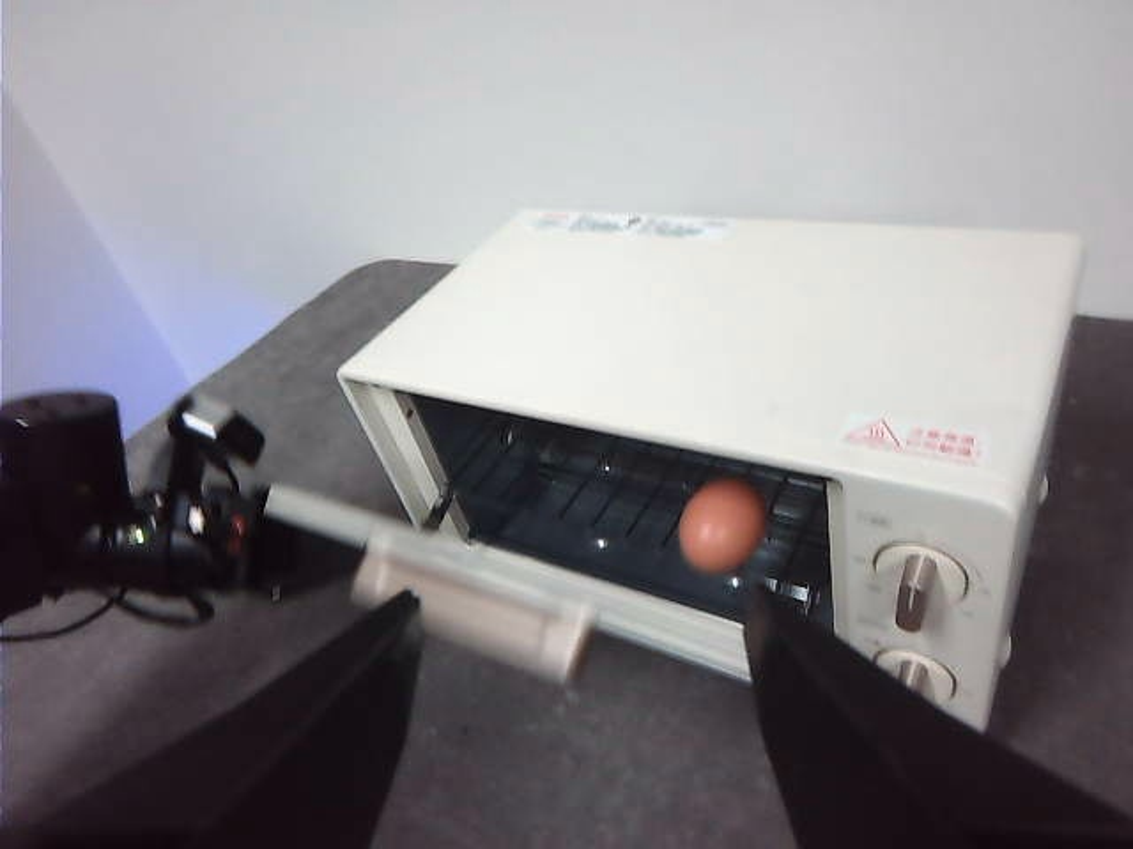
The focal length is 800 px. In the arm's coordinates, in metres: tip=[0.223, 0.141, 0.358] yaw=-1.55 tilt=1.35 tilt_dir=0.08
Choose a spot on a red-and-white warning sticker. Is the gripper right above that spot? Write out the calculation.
Red-and-white warning sticker: at (962, 446)
Where the gripper would land: below the picture
Error right in the picture ≈ 0.123 m
Error up in the picture ≈ 0.171 m
Picture right, in the arm's axes = (cos(yaw), sin(yaw)) = (cos(-1.55), sin(-1.55)) = (0.021, -1.000)
Picture up, in the arm's axes = (-sin(yaw), cos(yaw)) = (1.000, 0.021)
Move = error right × picture right + error up × picture up = 0.123 × (0.021, -1.000) + 0.171 × (1.000, 0.021) = (0.174, -0.119) m
New position = tip + move = (0.223, 0.141) + (0.174, -0.119) = (0.397, 0.022) m
Length of the move = √(0.174² + (-0.119)²) = 0.211 m
Lined up (within 0.02 m)? 0.211 ≥ 0.02, so no
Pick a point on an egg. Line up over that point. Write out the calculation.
Egg: at (721, 529)
Where the gripper would land: below the picture
Error right in the picture ≈ 0.025 m
Error up in the picture ≈ 0.228 m
Picture right, in the arm's axes = (cos(yaw), sin(yaw)) = (cos(-1.55), sin(-1.55)) = (0.021, -1.000)
Picture up, in the arm's axes = (-sin(yaw), cos(yaw)) = (1.000, 0.021)
Move = error right × picture right + error up × picture up = 0.025 × (0.021, -1.000) + 0.228 × (1.000, 0.021) = (0.229, -0.020) m
New position = tip + move = (0.223, 0.141) + (0.229, -0.020) = (0.452, 0.121) m
Length of the move = √(0.229² + (-0.020)²) = 0.230 m
Lined up to begin with (within 0.02 m)? 0.230 ≥ 0.02, so no
